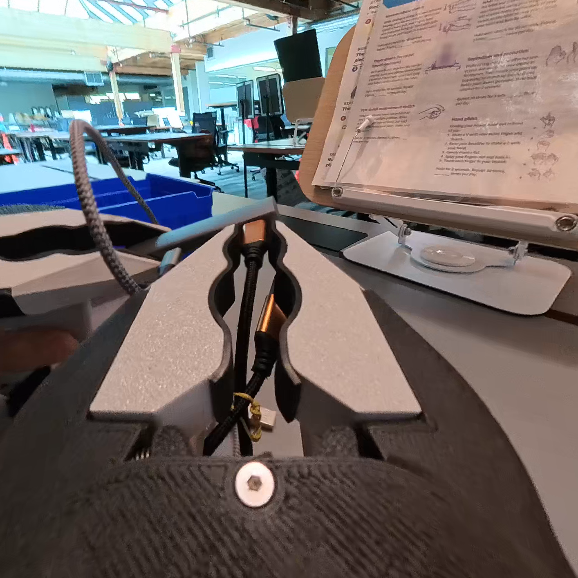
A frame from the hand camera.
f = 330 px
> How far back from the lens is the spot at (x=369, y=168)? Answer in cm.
35.5 cm.
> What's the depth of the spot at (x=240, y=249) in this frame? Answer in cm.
12.7 cm.
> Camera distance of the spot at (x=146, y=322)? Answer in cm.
8.1 cm.
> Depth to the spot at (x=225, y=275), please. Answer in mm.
100 mm.
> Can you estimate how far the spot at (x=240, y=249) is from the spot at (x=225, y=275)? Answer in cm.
2.9 cm.
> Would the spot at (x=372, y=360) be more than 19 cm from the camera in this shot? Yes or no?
No.
